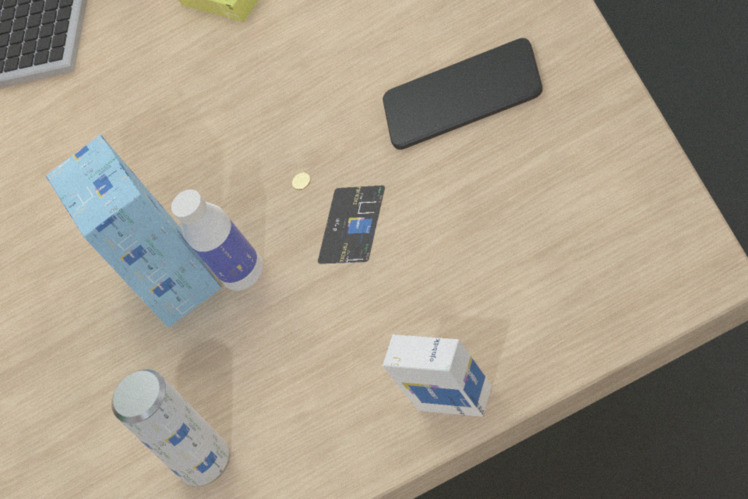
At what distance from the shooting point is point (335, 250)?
6.345 feet

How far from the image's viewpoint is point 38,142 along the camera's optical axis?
2.176m

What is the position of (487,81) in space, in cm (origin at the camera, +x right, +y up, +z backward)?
(11.0, 16.2, -196.3)

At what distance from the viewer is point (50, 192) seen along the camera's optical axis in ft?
6.983

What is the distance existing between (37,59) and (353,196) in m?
0.463

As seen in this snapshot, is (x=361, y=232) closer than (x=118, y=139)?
Yes

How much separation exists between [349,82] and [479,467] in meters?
0.868

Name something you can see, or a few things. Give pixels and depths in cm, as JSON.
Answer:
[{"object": "bottle", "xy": [217, 241], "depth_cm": 189.3}, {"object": "can", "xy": [170, 427], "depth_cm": 176.8}]

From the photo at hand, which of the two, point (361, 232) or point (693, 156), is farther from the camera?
point (693, 156)

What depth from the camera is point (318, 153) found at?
6.594 feet

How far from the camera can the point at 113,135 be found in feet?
7.011

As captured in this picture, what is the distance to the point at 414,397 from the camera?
177.5 centimetres

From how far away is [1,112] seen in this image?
222.5 centimetres

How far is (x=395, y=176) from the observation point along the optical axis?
1.955 metres

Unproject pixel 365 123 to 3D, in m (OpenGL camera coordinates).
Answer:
(-0.008, 0.124, -2.007)

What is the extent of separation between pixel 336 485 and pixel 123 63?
618mm

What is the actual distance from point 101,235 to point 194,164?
0.243 meters
